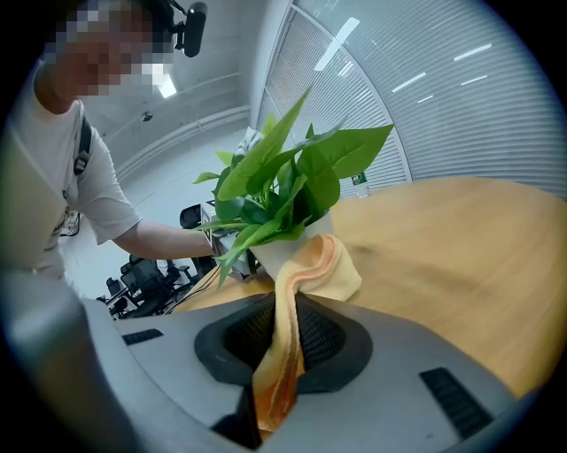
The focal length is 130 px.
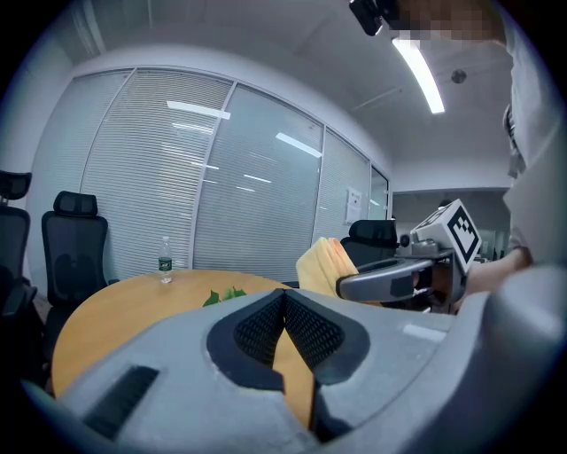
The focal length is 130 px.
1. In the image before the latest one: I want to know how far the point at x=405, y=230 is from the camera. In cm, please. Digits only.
19.3
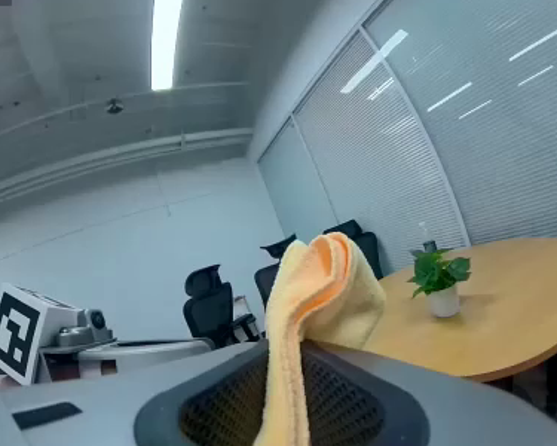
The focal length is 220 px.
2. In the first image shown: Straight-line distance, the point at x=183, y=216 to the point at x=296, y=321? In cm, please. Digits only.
139.1
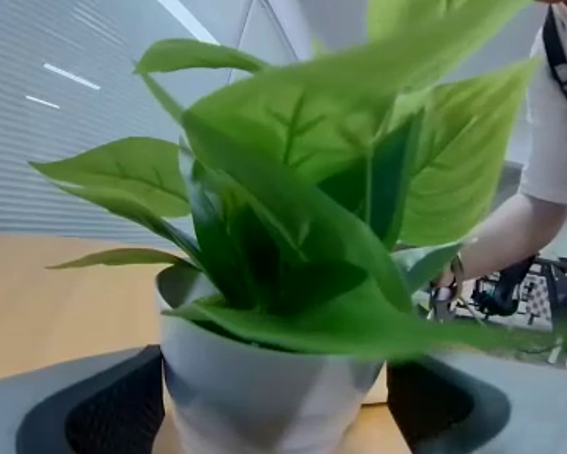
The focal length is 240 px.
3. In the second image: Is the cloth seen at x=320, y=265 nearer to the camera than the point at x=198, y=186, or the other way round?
cloth seen at x=320, y=265
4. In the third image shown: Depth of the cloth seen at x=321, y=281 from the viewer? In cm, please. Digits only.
10.6
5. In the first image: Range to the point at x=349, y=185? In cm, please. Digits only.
104.7
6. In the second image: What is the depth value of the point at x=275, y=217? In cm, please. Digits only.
117.4
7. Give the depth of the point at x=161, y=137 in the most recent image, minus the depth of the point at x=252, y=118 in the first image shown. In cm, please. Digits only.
-124.5
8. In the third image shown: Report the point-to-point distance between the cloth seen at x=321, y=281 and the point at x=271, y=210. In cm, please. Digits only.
310.4
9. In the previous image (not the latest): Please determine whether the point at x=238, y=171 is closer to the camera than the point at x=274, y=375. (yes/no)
No.
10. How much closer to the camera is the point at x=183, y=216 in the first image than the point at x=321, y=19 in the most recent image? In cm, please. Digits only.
121.6
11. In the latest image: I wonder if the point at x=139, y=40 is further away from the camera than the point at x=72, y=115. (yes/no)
Yes.
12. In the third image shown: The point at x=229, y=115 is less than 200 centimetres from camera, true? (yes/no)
No.
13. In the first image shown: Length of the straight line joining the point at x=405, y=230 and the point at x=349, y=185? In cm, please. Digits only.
97.8
